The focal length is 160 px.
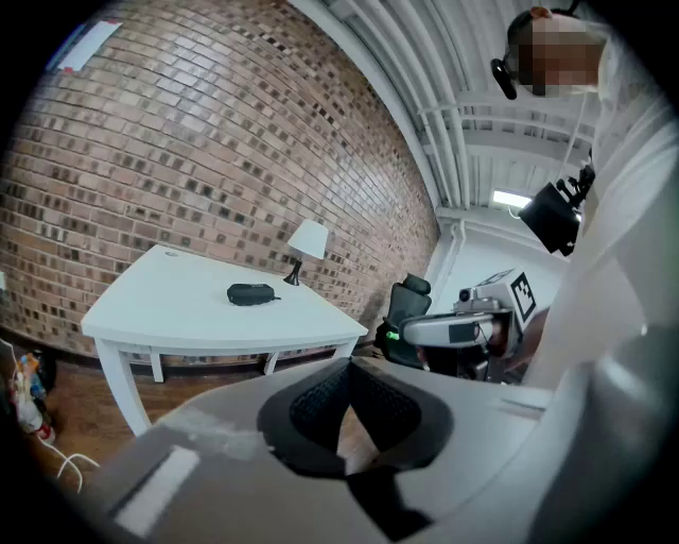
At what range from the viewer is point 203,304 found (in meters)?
0.32

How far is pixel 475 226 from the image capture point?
2.04 m

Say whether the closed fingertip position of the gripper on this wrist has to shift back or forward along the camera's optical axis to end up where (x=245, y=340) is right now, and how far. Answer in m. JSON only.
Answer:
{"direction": "forward", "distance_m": 0.186}

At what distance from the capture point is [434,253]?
9.207 ft

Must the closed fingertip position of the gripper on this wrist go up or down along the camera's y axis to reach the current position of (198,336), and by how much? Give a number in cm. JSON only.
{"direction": "down", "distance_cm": 5.8}

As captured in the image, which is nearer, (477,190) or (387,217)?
(387,217)

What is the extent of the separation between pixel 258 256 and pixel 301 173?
525mm

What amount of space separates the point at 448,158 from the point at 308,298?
1997 mm

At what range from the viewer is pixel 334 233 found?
1.13m

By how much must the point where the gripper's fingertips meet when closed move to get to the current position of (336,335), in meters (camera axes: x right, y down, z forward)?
(-0.030, 0.146, 0.416)

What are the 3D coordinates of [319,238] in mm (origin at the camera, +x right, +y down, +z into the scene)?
(-124, -202, 834)

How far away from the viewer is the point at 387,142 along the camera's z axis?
113.6 cm

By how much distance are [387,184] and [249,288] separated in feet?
4.71

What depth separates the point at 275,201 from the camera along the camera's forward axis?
766 mm

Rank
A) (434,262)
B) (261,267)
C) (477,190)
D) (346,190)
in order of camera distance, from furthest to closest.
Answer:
(434,262) → (477,190) → (346,190) → (261,267)

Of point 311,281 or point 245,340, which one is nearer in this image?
point 245,340

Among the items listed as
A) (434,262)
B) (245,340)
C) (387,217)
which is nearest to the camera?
(245,340)

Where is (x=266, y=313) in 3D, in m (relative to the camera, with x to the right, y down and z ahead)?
(-0.229, 0.113, 0.449)

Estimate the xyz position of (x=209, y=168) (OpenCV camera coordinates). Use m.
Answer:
(-0.579, -0.469, 0.496)

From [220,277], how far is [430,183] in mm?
2544

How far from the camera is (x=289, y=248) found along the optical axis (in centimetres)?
92.8

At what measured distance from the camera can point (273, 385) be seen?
0.07m

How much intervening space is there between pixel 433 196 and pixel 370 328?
86.69 inches

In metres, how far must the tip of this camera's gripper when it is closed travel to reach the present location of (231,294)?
0.41

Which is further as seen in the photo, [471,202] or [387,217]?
[471,202]

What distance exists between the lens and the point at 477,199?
6.857 feet

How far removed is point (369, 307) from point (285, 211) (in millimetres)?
1447
